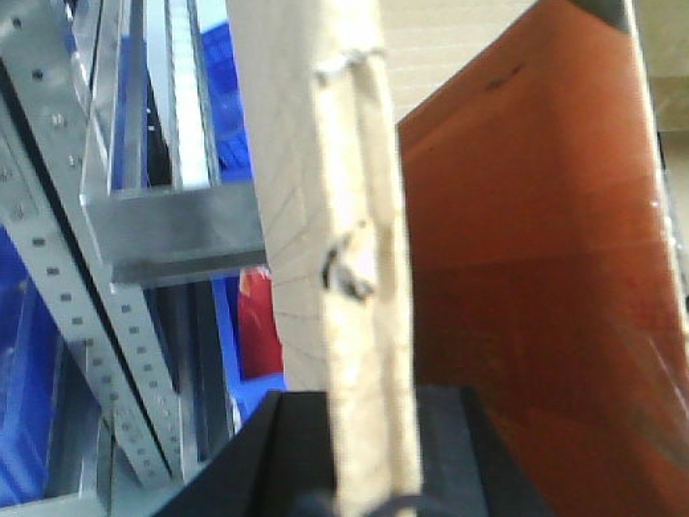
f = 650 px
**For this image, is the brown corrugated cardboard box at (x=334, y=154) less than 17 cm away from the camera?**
Yes.

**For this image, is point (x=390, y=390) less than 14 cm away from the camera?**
Yes.

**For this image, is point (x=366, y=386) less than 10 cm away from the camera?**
Yes.

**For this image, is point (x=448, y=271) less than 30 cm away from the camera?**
Yes.

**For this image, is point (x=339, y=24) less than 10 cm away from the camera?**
Yes.

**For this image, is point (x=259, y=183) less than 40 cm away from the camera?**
Yes.

